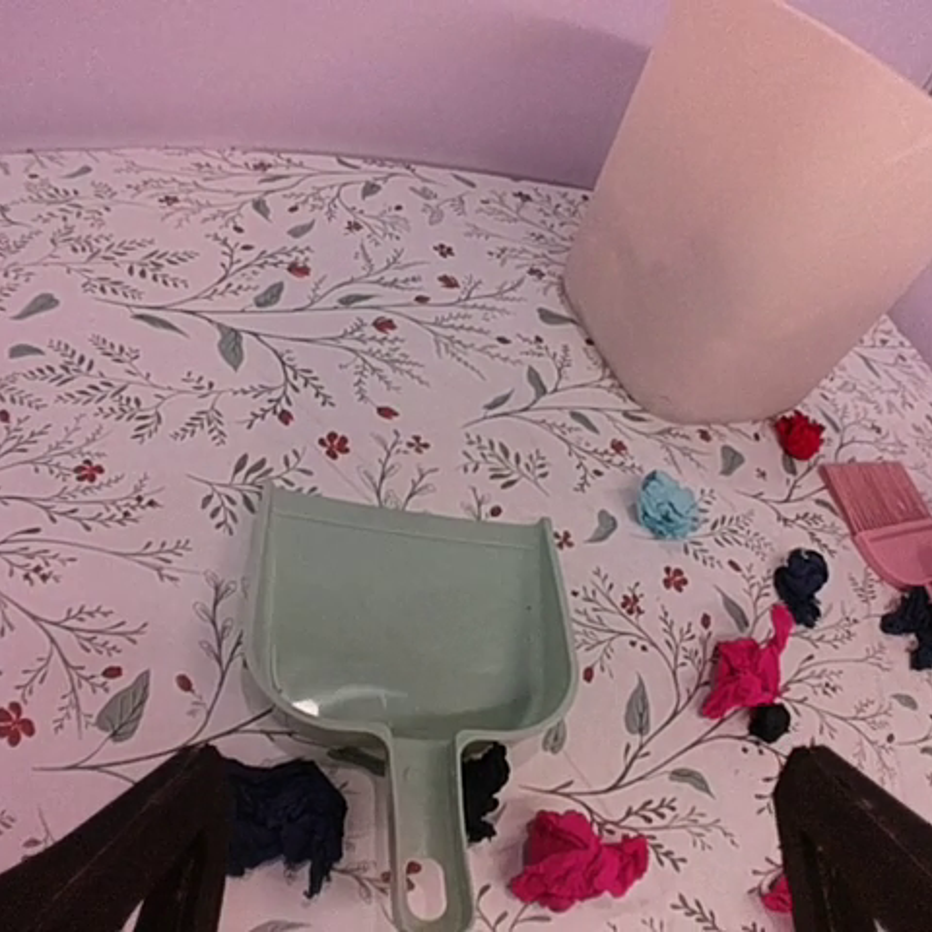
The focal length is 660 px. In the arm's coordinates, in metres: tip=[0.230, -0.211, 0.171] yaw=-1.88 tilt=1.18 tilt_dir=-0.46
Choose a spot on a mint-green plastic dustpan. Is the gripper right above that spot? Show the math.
Mint-green plastic dustpan: at (406, 635)
Where the gripper would land: (350, 865)
Gap right in the image ≈ 0.016 m
Gap up in the image ≈ 0.103 m
Image right, in the arm's axes = (cos(yaw), sin(yaw)) = (cos(-1.88), sin(-1.88)) = (-0.304, -0.953)
Image up, in the arm's axes = (-sin(yaw), cos(yaw)) = (0.953, -0.304)
Move = gap right × image right + gap up × image up = 0.016 × (-0.304, -0.953) + 0.103 × (0.953, -0.304) = (0.093, -0.047) m
Target = tip + move = (0.230, -0.211) + (0.093, -0.047) = (0.323, -0.258) m
Length of the move = √(0.093² + (-0.047)²) = 0.104 m
Lined up (within 0.02 m)? 0.104 ≥ 0.02, so no
